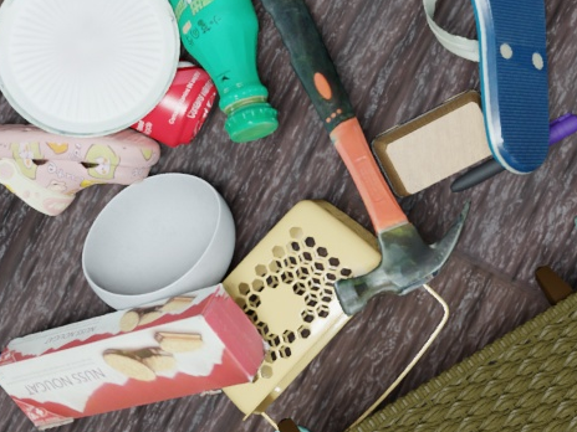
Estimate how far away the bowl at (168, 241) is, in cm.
100.0
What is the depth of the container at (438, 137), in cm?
101.6
